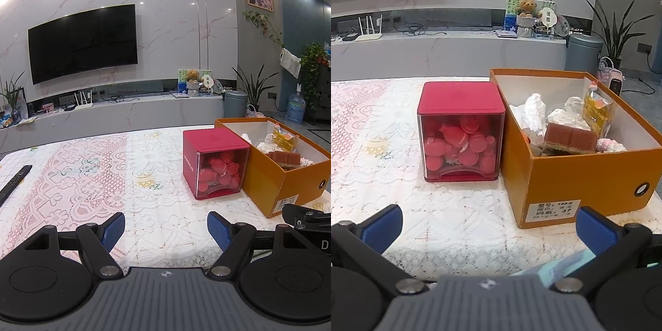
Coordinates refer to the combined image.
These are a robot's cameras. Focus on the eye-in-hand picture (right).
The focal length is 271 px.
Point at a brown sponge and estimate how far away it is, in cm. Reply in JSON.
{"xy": [570, 136], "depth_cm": 32.4}
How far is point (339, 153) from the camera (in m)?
0.43
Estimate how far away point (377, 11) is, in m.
1.75
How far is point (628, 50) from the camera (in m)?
2.12
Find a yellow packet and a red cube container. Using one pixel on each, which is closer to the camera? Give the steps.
Yellow packet: at (597, 109), depth ≈ 41.3 cm
Red cube container: at (462, 102), depth ≈ 35.8 cm
Depths: 35.8 < 41.3
Closer: red cube container
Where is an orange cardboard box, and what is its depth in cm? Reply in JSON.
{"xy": [588, 182], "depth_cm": 29.6}
